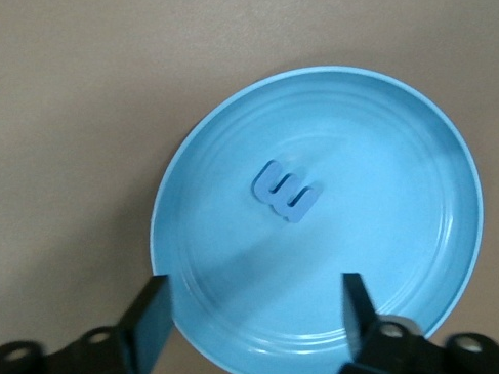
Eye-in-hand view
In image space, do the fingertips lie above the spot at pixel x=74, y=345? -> Yes.
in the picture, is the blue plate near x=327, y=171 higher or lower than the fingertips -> In the picture, the blue plate near x=327, y=171 appears higher than the fingertips.
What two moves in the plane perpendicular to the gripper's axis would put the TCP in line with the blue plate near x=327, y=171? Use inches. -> Move 1.5 in right and 1.3 in up.
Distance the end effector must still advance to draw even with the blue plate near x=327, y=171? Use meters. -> 0.082 m more.
